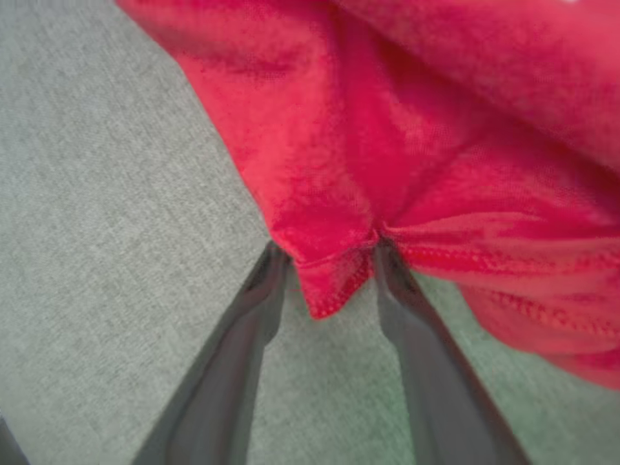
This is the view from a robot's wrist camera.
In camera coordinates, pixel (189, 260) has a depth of 10.1cm.
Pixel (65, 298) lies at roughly 11.0cm from the camera.
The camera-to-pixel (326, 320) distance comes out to 9.5cm.
